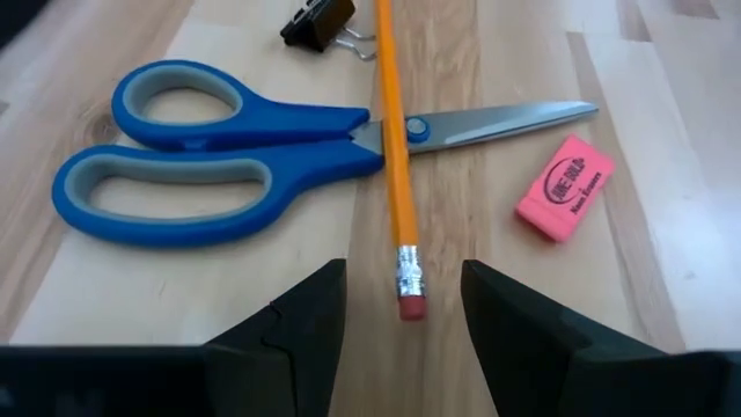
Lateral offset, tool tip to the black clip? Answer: 3.5 centimeters left
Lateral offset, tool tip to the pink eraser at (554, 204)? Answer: 5.1 centimeters right
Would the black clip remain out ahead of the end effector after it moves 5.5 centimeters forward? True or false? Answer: True
